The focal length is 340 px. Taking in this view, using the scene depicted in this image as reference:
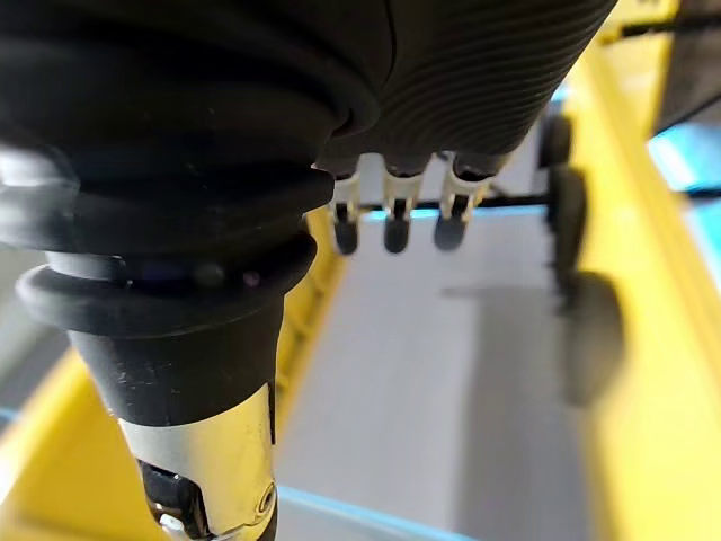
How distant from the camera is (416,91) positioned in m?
0.067

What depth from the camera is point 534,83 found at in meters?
0.067

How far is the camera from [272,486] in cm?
9.0

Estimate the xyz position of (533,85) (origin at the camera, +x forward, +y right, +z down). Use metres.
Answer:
(0.067, 0.036, -0.039)

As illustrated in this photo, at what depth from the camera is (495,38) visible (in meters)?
0.055

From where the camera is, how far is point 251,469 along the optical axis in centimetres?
7.7

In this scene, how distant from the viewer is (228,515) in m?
0.077

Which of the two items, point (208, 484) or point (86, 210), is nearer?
point (86, 210)

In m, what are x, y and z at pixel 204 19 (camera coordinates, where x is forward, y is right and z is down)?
(0.038, -0.016, -0.030)

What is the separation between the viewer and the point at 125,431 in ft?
0.215

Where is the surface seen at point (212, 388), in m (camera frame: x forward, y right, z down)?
(0.062, -0.025, 0.019)

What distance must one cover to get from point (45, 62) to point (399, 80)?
52 millimetres

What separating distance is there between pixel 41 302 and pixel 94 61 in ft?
0.113

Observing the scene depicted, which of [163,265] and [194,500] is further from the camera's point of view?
[194,500]

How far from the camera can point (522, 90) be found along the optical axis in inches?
2.67

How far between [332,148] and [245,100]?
0.042m

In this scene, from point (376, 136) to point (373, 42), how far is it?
0.104 feet

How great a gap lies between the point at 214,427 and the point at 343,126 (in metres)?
0.062

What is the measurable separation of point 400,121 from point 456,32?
2.3cm

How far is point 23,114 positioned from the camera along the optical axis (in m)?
0.037
